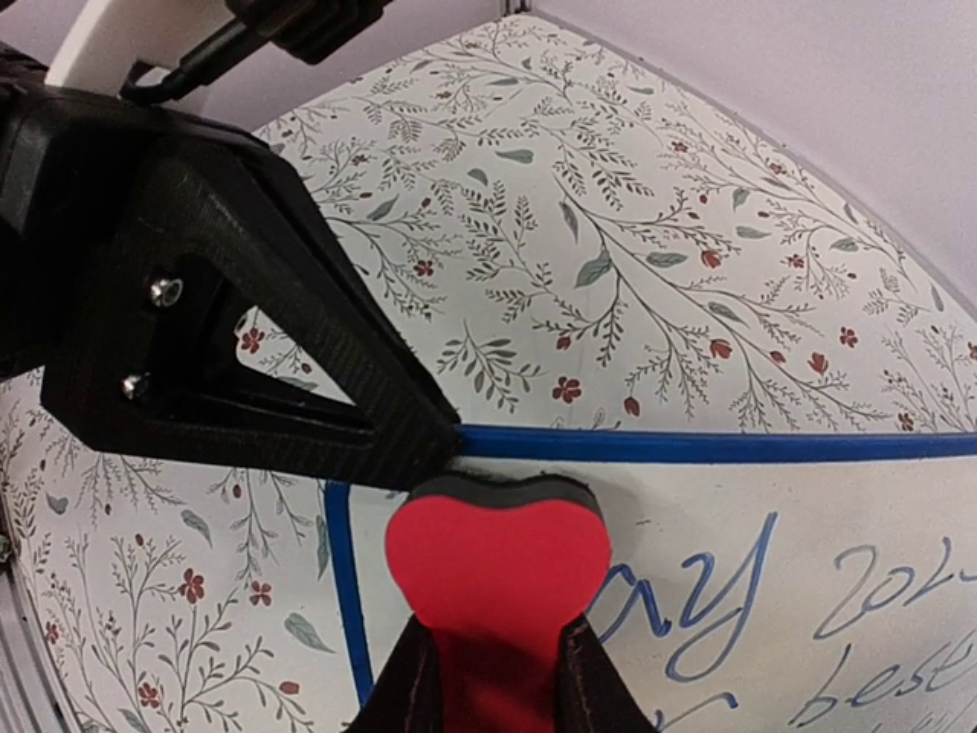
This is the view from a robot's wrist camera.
<question>pointing at the blue strip at (338,492): required horizontal and vertical move
Report lengths in centimetres. Reply in plain English.</question>
<answer>The horizontal and vertical correction to target the blue strip at (338,492) is 3.5 cm left and 1.5 cm up.</answer>
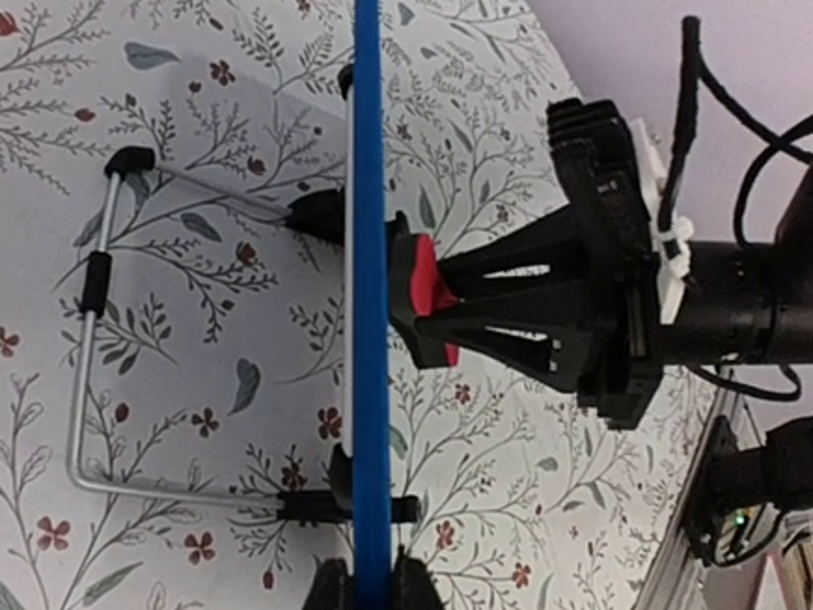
<question>pointing at the blue strip: required horizontal and vertical move
Report lengths in centimetres. Reply in plain English.</question>
<answer>The horizontal and vertical correction to target the blue strip is 0.1 cm left and 4.0 cm up.</answer>
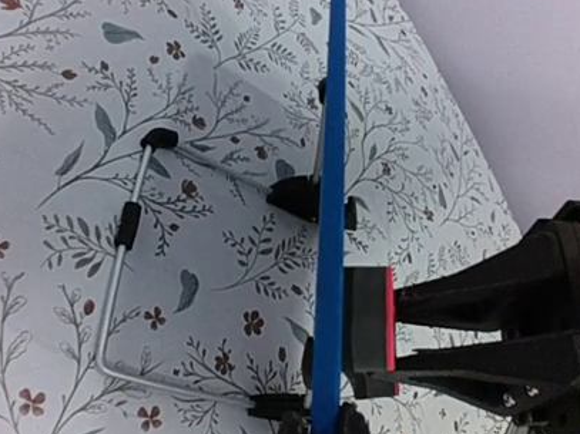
<question>pointing at the blue strip: required horizontal and vertical move
Report lengths in centimetres. Reply in plain English.</question>
<answer>The horizontal and vertical correction to target the blue strip is 0.2 cm right and 2.2 cm up.</answer>
